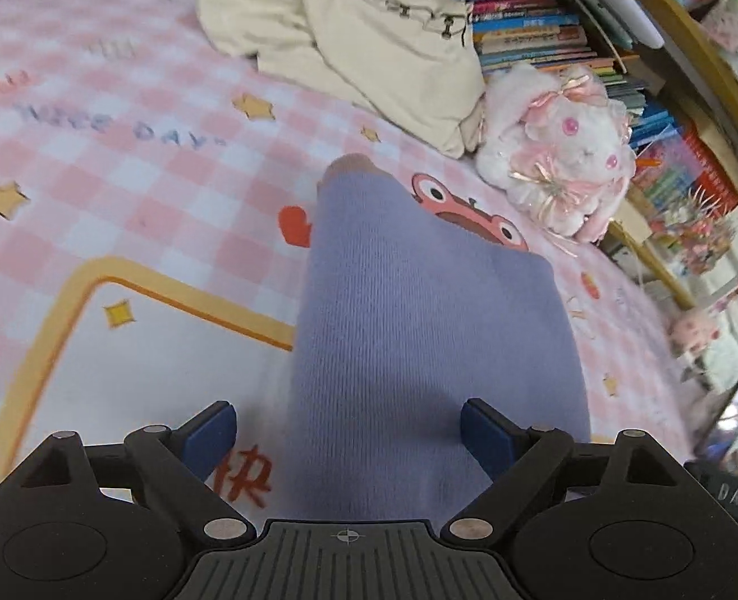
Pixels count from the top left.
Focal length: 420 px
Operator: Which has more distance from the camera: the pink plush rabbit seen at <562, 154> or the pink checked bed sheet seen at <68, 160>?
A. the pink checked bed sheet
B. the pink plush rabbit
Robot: B
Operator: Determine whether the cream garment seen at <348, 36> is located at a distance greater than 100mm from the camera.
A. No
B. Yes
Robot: B
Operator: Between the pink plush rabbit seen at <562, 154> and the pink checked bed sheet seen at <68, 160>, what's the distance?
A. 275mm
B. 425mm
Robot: B
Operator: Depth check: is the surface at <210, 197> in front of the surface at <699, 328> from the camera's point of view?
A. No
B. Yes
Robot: B
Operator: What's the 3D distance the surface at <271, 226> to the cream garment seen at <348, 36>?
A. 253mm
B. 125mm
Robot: A
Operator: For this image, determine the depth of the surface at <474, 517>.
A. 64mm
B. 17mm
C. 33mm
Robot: A
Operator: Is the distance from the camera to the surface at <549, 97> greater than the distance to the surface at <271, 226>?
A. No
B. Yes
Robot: B
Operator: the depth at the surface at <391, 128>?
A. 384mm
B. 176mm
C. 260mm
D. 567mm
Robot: A
